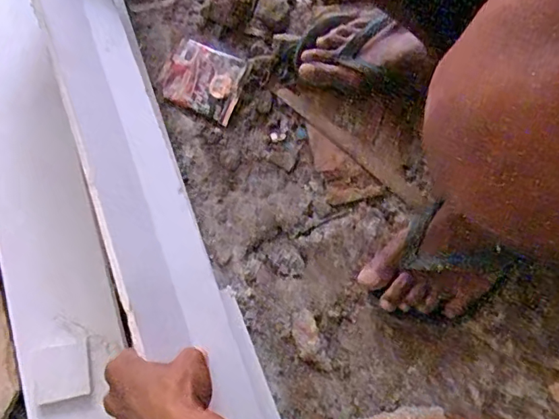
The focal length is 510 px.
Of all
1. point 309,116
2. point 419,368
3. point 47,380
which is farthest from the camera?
point 309,116

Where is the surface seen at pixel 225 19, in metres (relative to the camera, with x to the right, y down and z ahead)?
(-0.072, -0.255, 0.684)

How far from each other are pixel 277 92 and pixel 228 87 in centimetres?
6.2

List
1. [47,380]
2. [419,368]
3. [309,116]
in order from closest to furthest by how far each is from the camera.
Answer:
[47,380], [419,368], [309,116]

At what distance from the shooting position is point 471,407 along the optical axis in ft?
1.744

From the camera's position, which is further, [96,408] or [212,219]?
[212,219]

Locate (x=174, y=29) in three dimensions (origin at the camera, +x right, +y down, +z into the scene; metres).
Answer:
(-0.138, -0.238, 0.670)

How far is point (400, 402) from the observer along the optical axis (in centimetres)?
52.7

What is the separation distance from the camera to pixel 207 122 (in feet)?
2.070

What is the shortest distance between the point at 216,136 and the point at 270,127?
6.8cm

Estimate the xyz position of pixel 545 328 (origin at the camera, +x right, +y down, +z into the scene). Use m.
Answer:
(0.285, 0.127, 0.553)

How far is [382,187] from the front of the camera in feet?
2.011

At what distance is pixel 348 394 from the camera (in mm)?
537

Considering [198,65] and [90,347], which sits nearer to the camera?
[90,347]

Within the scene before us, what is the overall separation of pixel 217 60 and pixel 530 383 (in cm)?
51.5

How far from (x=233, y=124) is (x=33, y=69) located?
30.5cm

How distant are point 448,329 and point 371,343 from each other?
0.276 ft

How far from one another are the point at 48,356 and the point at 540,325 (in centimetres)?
51.2

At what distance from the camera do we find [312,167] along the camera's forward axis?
624 mm

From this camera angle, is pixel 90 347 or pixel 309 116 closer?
pixel 90 347

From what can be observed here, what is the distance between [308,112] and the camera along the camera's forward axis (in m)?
0.638

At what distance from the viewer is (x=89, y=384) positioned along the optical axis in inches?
19.63

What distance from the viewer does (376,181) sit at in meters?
0.615
